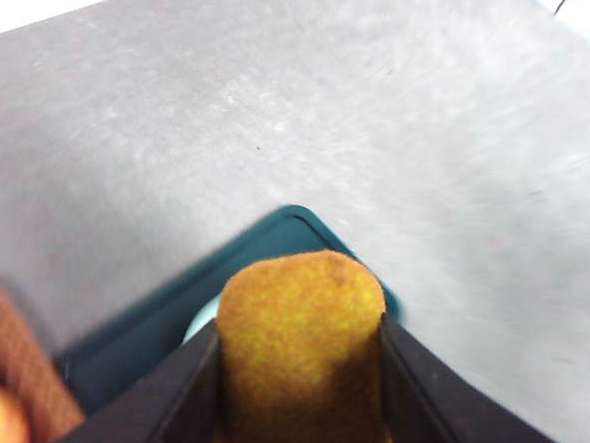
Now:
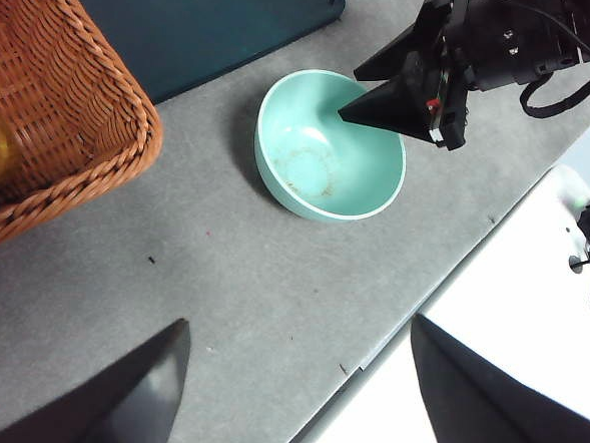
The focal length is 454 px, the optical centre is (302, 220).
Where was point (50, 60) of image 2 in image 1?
out of view
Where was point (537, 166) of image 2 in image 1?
out of view
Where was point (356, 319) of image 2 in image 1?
out of view
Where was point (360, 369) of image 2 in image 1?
out of view
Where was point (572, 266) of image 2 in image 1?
out of view
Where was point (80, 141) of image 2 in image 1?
out of view
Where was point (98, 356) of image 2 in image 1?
out of view
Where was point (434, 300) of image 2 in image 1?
out of view
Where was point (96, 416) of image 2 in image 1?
on the gripper
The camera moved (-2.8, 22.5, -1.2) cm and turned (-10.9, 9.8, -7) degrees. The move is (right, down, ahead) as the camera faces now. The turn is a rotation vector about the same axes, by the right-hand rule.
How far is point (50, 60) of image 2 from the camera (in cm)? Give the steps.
In image 1: out of view, so can't triangulate
Estimated depth ≈ 29.2 cm
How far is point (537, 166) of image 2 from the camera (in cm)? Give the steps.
In image 1: out of view, so can't triangulate
Estimated depth ≈ 50.0 cm
